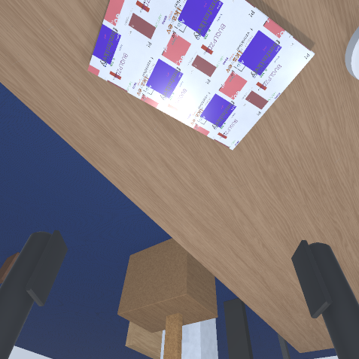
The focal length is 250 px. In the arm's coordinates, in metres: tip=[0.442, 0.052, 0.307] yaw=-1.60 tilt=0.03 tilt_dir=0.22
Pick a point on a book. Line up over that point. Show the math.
Book: pixel (198, 61)
Going straight down, the gripper lands at: (187, 59)
Offset right in the picture ≈ 0.015 m
Offset up in the picture ≈ -0.001 m
Picture right, in the arm's axes = (cos(yaw), sin(yaw)) = (cos(-1.60), sin(-1.60)) = (-0.029, -1.000)
Picture up, in the arm's axes = (-sin(yaw), cos(yaw)) = (1.000, -0.029)
Move = offset right × picture right + offset up × picture up = 0.015 × (-0.029, -1.000) + (-0.001) × (1.000, -0.029) = (-0.001, -0.015) m
New position = tip + move = (0.442, 0.052) + (-0.001, -0.015) = (0.441, 0.037) m
Distance to move = √((-0.001)² + (-0.015)²) = 0.015 m
Lined up before moving (within 0.02 m)? 0.015 < 0.02, so yes
